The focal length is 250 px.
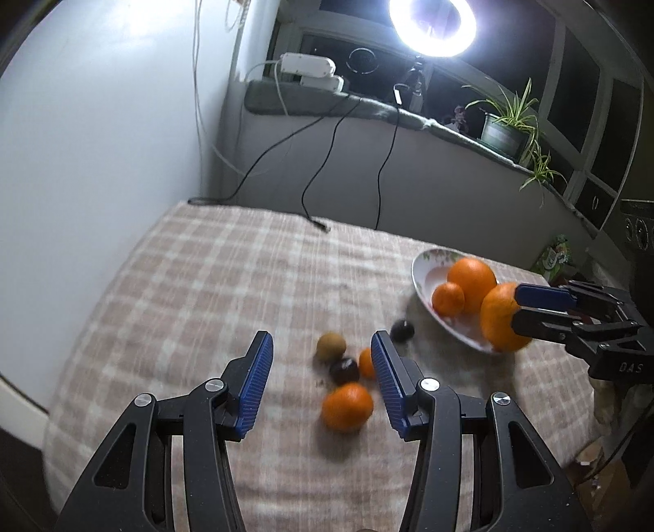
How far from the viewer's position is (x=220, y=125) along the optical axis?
47.3 cm

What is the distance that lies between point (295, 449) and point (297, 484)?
0.028m

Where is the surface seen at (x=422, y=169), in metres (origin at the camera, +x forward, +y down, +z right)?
(0.571, -0.263, 0.254)

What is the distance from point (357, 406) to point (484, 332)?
163 mm

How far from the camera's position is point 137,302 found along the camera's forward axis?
202 mm

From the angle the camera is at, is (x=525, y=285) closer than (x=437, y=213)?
Yes

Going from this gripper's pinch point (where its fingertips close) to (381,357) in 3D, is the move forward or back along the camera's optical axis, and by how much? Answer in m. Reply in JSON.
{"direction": "back", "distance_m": 0.031}

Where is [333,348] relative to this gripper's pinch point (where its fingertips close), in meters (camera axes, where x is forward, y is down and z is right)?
(0.075, 0.029, 0.009)

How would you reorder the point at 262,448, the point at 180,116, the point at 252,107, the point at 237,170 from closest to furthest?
the point at 262,448 → the point at 180,116 → the point at 252,107 → the point at 237,170

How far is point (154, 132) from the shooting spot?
24.5cm

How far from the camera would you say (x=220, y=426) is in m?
0.061

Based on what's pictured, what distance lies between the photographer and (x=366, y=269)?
31.8cm

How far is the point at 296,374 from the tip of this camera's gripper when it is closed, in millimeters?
83

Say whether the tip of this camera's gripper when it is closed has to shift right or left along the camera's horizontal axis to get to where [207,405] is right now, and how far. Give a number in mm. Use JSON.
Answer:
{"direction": "left", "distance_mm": 36}

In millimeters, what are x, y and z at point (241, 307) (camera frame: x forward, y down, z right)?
(234, 33, -78)

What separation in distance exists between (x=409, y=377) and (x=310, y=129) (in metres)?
0.562

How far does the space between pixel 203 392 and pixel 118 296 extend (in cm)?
21.6

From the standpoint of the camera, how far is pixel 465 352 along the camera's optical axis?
0.245 meters

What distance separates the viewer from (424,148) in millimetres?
534

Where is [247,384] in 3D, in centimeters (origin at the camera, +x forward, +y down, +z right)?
(7.9, 3.9, -2.6)

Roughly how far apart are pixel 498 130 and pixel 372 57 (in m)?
0.837

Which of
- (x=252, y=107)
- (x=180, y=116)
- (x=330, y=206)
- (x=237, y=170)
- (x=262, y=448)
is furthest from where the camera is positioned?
(x=330, y=206)

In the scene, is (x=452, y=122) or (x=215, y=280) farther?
(x=452, y=122)

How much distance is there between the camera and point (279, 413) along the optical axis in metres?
0.166

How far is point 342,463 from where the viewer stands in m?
0.143

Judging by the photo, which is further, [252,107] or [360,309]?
[252,107]

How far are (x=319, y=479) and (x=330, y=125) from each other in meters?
0.603
